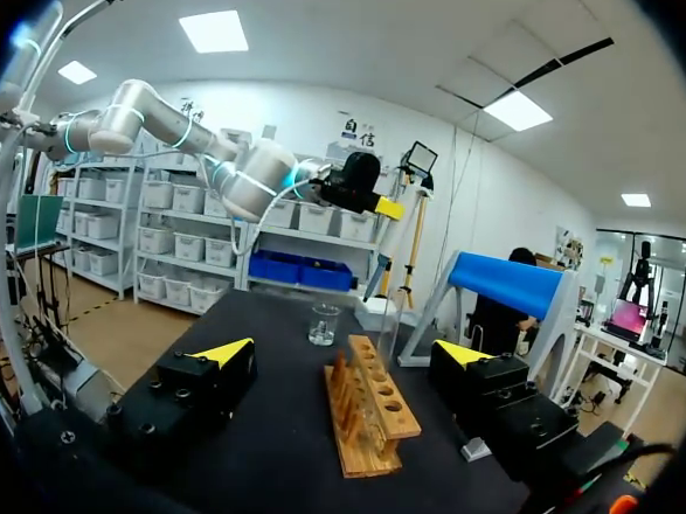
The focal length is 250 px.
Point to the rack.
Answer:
(368, 411)

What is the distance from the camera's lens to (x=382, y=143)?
248.0 cm

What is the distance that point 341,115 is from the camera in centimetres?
238.4

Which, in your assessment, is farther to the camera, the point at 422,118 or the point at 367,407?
the point at 422,118

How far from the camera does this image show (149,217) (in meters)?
2.114

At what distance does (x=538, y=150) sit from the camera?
2.283 m

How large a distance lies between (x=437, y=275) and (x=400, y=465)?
2.721 m

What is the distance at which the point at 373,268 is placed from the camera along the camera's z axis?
2.522 m

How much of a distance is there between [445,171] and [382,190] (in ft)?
3.757

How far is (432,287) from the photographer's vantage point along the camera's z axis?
8.938 ft

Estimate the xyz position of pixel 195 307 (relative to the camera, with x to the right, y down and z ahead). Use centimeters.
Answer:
(-130.9, 45.1, 188.3)

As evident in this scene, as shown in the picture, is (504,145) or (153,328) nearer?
(153,328)

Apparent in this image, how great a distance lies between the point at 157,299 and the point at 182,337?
2.009 m

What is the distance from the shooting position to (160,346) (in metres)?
1.364

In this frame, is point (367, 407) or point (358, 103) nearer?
point (367, 407)

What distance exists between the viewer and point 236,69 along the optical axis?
6.384 ft

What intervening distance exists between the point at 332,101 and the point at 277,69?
28.53 inches

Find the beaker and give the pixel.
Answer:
[323, 325]

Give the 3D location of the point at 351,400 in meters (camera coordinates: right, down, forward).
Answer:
(0.010, 0.177, 0.269)
